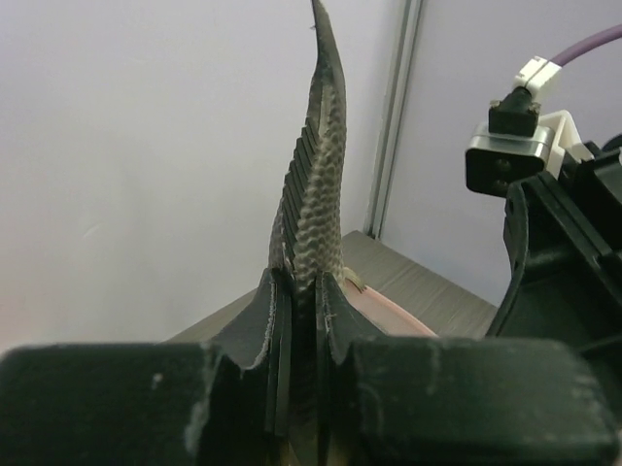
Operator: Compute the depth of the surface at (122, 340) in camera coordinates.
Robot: Its depth is about 0.486 m.
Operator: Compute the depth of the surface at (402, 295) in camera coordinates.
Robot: Its depth is about 0.643 m.
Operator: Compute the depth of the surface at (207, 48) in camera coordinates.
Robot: Its depth is about 0.399 m.
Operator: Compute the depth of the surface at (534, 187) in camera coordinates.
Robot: Its depth is about 0.166 m.
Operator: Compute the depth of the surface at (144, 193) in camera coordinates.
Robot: Its depth is about 0.420 m.
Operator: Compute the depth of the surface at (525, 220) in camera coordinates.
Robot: Its depth is about 0.163 m.
